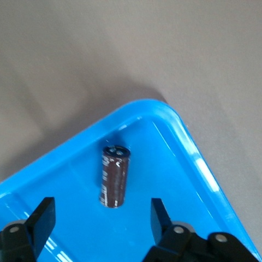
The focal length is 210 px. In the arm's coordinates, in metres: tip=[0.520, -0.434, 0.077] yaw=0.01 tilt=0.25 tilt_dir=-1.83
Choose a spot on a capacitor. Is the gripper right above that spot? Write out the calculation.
Capacitor: pixel (115, 176)
Going straight down, the gripper lands at: (108, 178)
Gap right in the image ≈ 0.007 m
Gap up in the image ≈ 0.002 m
Image right, in the arm's axes = (cos(yaw), sin(yaw)) = (cos(0.01), sin(0.01)) = (1.000, 0.010)
Image up, in the arm's axes = (-sin(yaw), cos(yaw)) = (-0.010, 1.000)
Move = gap right × image right + gap up × image up = 0.007 × (1.000, 0.010) + 0.002 × (-0.010, 1.000) = (0.007, 0.002) m
New position = tip + move = (0.520, -0.434) + (0.007, 0.002) = (0.527, -0.432) m
Length of the move = √(0.007² + 0.002²) = 0.007 m
Lined up (within 0.02 m)? 0.007 < 0.02, so yes
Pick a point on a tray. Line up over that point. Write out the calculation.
Tray: pixel (196, 163)
Going straight down, the gripper lands at: (108, 178)
Gap right in the image ≈ 0.084 m
Gap up in the image ≈ 0.018 m
Image right, in the arm's axes = (cos(yaw), sin(yaw)) = (cos(0.01), sin(0.01)) = (1.000, 0.010)
Image up, in the arm's axes = (-sin(yaw), cos(yaw)) = (-0.010, 1.000)
Move = gap right × image right + gap up × image up = 0.084 × (1.000, 0.010) + 0.018 × (-0.010, 1.000) = (0.084, 0.019) m
New position = tip + move = (0.520, -0.434) + (0.084, 0.019) = (0.604, -0.415) m
Length of the move = √(0.084² + 0.019²) = 0.086 m
Lined up to begin with (within 0.02 m)? 0.086 ≥ 0.02, so no
